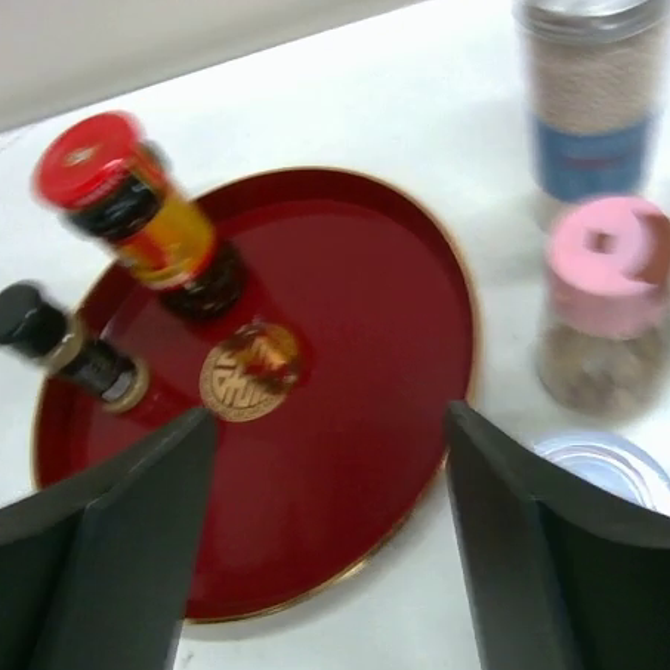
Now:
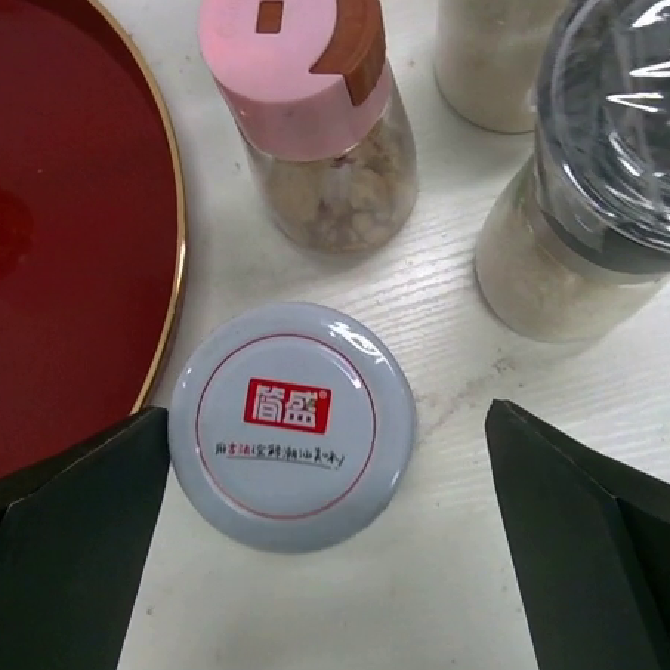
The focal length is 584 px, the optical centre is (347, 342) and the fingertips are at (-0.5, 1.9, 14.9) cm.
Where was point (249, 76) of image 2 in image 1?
[583, 276]
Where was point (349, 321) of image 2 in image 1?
[640, 453]
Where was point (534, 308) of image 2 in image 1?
out of view
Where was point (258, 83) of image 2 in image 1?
[588, 281]
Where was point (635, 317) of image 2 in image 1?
out of view
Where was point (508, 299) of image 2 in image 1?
out of view
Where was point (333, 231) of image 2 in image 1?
[595, 397]
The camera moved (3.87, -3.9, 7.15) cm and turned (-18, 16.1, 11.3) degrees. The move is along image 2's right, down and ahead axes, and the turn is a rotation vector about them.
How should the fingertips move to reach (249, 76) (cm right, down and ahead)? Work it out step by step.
Match in image 1: (583, 276)
Lens distortion: small
With the camera's turn undone = (583, 276) rotated by (18, -16.1, -11.3) degrees = (385, 57)
Disparity in x = 385 - 249 = 136 px
Pixels from centre = 385 - 347 = 38 px
Depth = (focal length * move right - pixels from centre * move ahead) / disparity = (584 * 3.87 - 38 * 7.15) / 136 = (2260.08 - 271.7) / 136 = 1988.38 / 136 = 14.6 cm
Right of the camera = (x - centre x) * depth / focal length = (249 - 347) * 14.6 / 584 = -2.4 cm
Down from the camera = (y - centre y) * depth / focal length = (76 - 342) * 14.6 / 584 = -6.6 cm
From the fingertips = (right, down, depth) - fingertips = (-2.4, -6.6, 14.6) - (-0.5, 1.9, 14.9) = (-1.9, -8.5, -0.3) cm
Between the fingers? no
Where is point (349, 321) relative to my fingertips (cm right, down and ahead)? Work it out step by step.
Match in image 1: (640, 453)
Lens distortion: small
With the camera's turn undone = (640, 453) rotated by (18, -16.1, -11.3) degrees = (453, 227)
Disparity in x = 453 - 349 = 104 px
Pixels from centre = 453 - 347 = 106 px
Depth = (focal length * move right - pixels from centre * move ahead) / disparity = (584 * 3.87 - 106 * 7.15) / 104 = (2260.08 - 757.9) / 104 = 1502.18 / 104 = 14.4 cm
Right of the camera = (x - centre x) * depth / focal length = (349 - 347) * 14.4 / 584 = 0.0 cm
Down from the camera = (y - centre y) * depth / focal length = (321 - 342) * 14.4 / 584 = -0.5 cm
From the fingertips = (right, down, depth) - fingertips = (0.0, -0.5, 14.4) - (-0.5, 1.9, 14.9) = (0.5, -2.4, -0.5) cm
Between the fingers? no
